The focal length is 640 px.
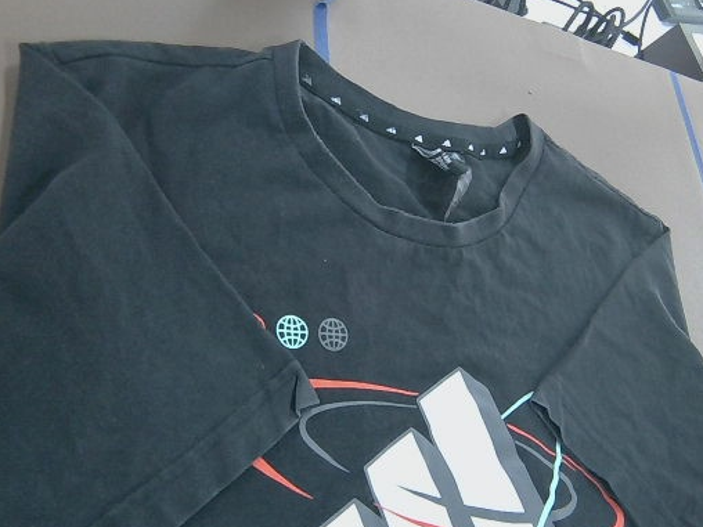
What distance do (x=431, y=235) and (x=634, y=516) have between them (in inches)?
8.55

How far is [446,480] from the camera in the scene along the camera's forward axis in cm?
34.4

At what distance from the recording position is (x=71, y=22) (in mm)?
337

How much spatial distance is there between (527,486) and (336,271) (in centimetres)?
16.6

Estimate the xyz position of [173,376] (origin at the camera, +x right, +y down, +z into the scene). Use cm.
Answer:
(-8.0, 5.1, 29.4)

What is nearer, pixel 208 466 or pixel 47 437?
pixel 47 437

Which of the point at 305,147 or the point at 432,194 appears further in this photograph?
the point at 432,194

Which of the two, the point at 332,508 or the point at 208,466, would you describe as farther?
the point at 332,508

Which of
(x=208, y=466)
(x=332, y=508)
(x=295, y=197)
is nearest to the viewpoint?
(x=208, y=466)

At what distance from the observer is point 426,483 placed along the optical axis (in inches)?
13.30

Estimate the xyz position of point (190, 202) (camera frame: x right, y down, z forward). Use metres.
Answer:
(-0.082, -0.031, 0.332)

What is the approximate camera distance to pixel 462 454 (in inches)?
13.93

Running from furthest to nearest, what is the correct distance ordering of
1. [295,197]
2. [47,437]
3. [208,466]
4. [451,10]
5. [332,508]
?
1. [451,10]
2. [295,197]
3. [332,508]
4. [208,466]
5. [47,437]

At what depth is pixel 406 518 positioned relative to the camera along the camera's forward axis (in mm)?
325

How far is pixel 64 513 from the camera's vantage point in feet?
0.835

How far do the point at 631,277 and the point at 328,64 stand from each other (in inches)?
10.73

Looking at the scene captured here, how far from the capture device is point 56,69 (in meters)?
0.313

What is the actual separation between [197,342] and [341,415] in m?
0.082

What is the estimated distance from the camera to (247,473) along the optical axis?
0.970ft

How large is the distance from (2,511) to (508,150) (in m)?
0.373

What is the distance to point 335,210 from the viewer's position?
1.208ft

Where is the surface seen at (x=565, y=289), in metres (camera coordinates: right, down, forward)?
(0.148, 0.018, 0.442)

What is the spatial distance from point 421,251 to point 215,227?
12.5cm
